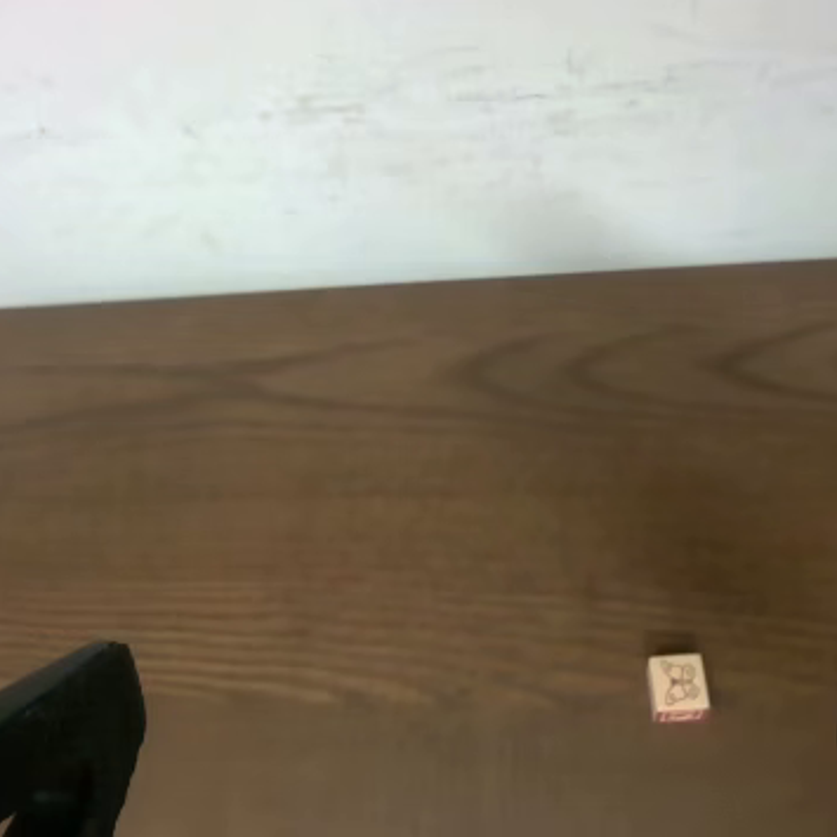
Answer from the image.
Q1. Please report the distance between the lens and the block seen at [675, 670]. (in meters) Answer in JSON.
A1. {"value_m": 0.436}

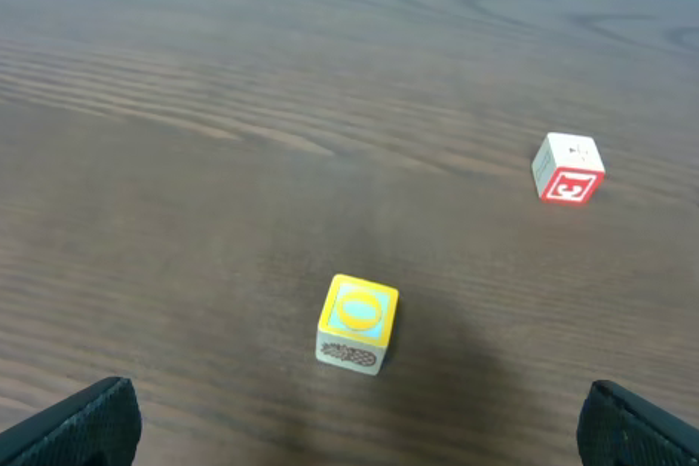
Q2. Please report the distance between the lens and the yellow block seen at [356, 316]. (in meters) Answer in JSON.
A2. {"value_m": 0.204}

